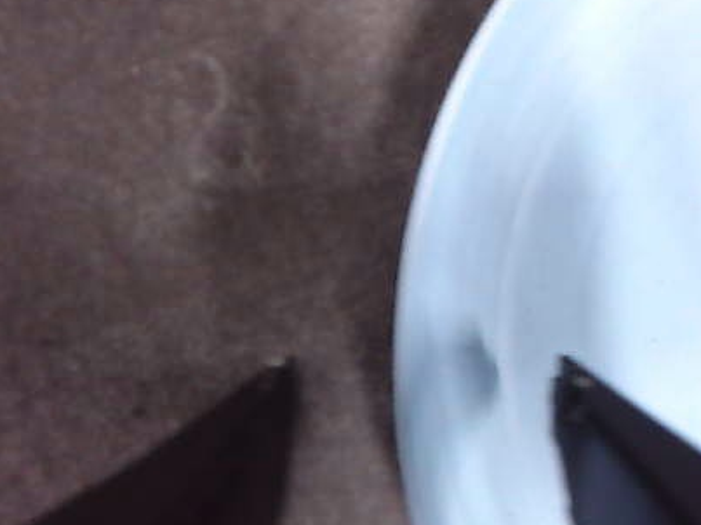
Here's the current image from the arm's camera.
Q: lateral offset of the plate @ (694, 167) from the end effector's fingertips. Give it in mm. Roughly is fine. 55 right
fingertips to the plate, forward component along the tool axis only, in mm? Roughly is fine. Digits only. 38
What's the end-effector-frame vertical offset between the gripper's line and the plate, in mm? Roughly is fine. 27 up
